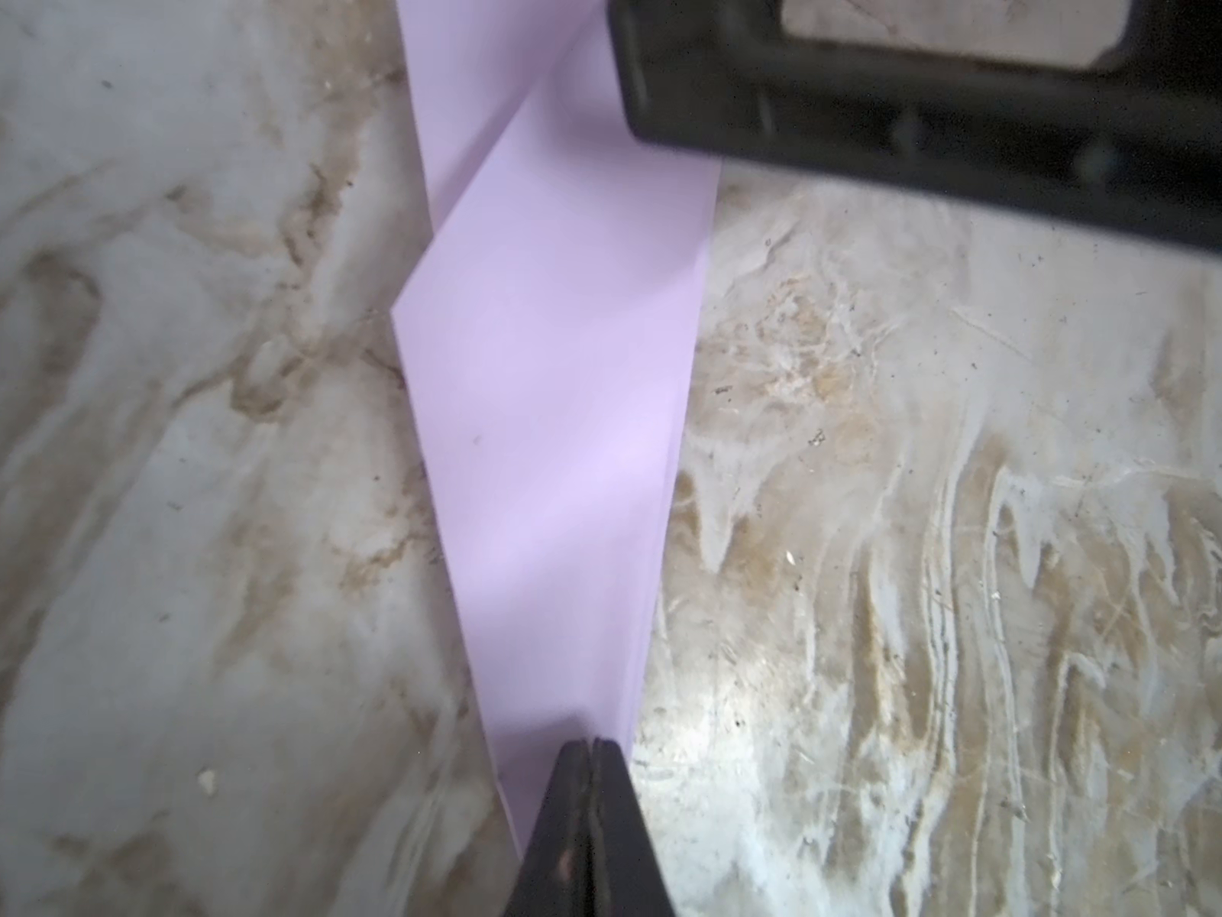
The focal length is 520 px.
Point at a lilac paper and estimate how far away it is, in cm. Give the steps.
Position in the image: (551, 297)
Edges: (412, 407), (678, 446)
Span in pixels = √((678 − 412)² + (446 − 407)²) = 269 px
Real span ≈ 5.5 cm
Distance = focal length × real span ÷ span in pixels = 520 × 5.5 ÷ 269 = 10.6 cm
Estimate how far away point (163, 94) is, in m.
0.094
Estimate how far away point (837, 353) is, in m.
0.130
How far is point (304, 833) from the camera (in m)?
0.086
